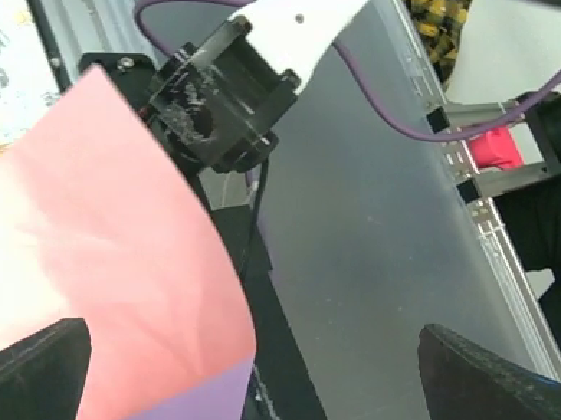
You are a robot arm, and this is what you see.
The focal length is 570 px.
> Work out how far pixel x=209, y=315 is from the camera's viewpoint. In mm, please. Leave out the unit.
245
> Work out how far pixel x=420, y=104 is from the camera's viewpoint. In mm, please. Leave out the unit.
801
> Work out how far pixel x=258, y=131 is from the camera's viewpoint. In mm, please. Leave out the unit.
361
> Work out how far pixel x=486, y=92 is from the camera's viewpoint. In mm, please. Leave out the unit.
1960
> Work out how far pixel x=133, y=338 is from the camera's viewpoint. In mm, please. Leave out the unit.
246
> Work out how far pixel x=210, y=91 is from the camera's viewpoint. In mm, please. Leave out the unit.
352
